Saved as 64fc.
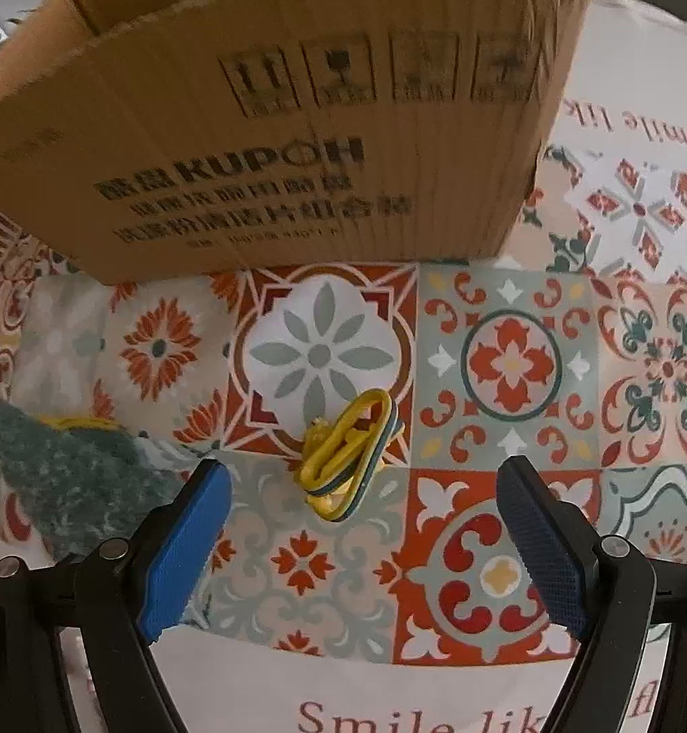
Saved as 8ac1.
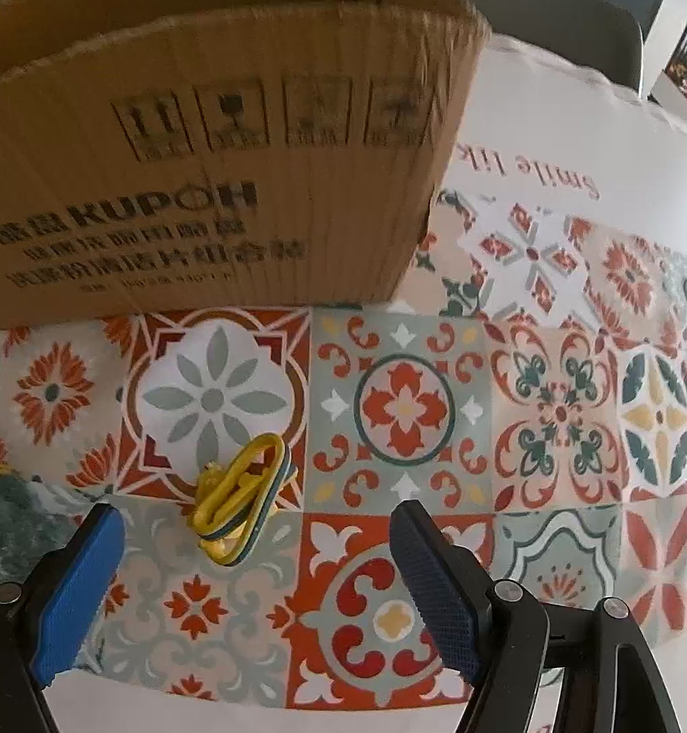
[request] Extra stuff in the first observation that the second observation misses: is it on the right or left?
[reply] left
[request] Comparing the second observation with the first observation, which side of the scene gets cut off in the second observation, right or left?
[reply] left
